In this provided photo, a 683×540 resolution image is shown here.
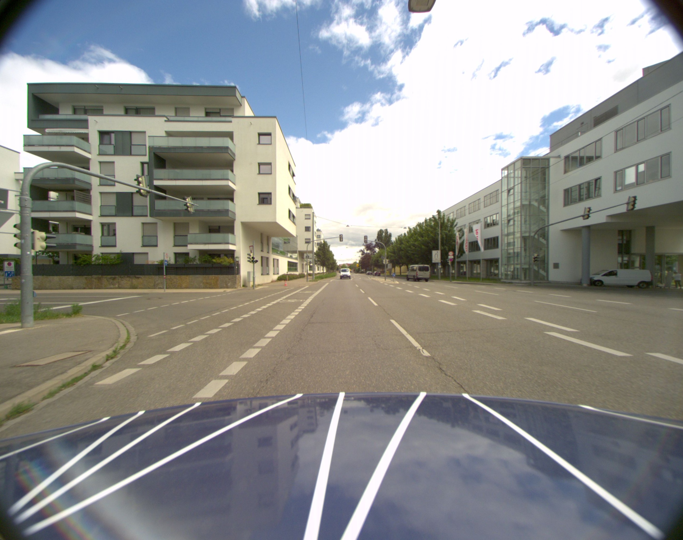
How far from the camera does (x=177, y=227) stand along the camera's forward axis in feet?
75.0

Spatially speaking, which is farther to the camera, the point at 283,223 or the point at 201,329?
the point at 283,223

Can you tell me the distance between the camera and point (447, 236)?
1586 inches

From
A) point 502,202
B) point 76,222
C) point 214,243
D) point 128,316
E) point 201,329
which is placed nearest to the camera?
point 201,329

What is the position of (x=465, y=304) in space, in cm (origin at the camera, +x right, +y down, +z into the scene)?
(486, 127, 951)

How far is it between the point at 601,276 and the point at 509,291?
18.9m

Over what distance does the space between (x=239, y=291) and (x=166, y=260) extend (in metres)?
6.58

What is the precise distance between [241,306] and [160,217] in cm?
1614

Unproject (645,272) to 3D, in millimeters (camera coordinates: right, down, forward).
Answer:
(29919, -45, 23667)

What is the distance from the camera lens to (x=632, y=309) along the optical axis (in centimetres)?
858

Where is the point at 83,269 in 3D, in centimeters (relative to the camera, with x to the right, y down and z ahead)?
(-2326, -33, 2152)

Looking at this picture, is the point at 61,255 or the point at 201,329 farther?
the point at 61,255

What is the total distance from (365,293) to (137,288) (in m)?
21.1

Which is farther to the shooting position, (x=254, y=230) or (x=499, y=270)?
(x=499, y=270)

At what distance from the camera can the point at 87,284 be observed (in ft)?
70.5

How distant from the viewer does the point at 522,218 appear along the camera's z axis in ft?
89.0

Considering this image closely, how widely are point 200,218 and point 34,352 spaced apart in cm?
1973

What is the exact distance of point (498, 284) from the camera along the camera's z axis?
22351 mm

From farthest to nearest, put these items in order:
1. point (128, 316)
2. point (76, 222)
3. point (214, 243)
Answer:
point (76, 222), point (214, 243), point (128, 316)

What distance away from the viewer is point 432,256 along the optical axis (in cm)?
3889

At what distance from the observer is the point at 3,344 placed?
225 inches

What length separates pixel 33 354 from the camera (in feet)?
16.5

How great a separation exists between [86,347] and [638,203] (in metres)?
34.9
